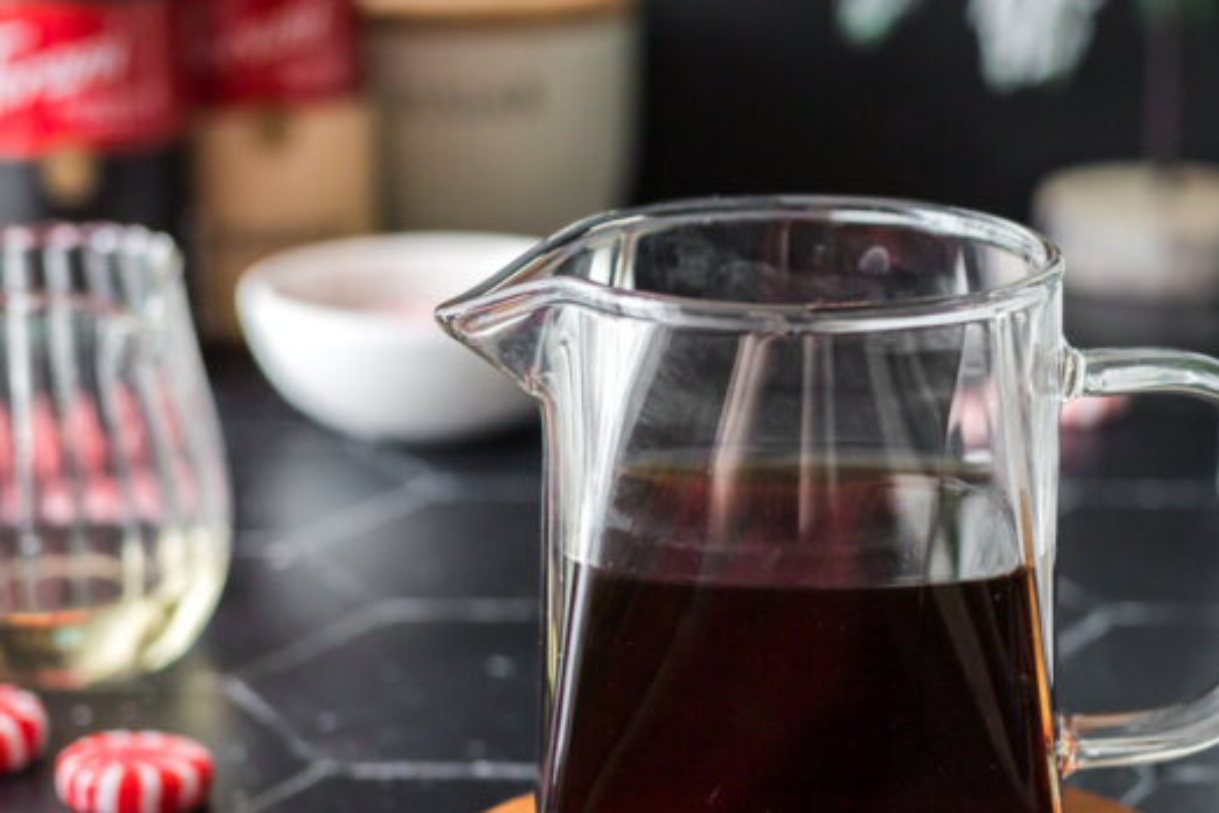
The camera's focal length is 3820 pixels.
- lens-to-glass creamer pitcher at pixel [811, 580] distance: 55.6 cm
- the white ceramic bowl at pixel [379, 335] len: 7.1 cm
